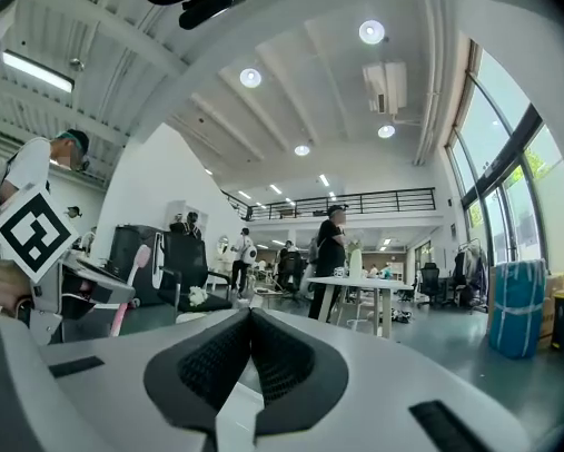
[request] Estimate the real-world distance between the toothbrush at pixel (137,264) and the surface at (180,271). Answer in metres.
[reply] about 1.303 m
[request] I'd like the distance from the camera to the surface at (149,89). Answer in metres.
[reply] about 1.277 m
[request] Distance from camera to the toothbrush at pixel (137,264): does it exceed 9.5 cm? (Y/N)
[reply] Y
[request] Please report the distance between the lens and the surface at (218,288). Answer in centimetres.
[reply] about 402.8 cm
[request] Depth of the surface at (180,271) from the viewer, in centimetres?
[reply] about 126.7 cm
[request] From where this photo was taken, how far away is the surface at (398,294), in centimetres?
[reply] about 576.1 cm
